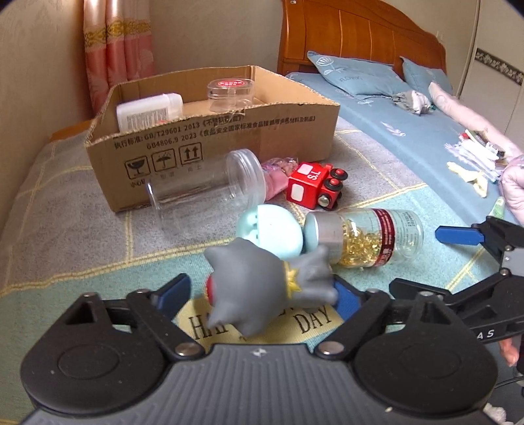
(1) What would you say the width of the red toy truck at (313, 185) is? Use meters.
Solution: around 0.050 m
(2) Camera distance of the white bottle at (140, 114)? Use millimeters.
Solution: around 248 mm
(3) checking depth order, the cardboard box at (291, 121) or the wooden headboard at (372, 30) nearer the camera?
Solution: the cardboard box
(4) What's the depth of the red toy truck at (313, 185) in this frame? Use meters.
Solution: around 0.214 m
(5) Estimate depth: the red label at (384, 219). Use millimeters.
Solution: around 164 mm
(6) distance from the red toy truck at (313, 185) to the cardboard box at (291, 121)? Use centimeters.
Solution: around 6.8 cm
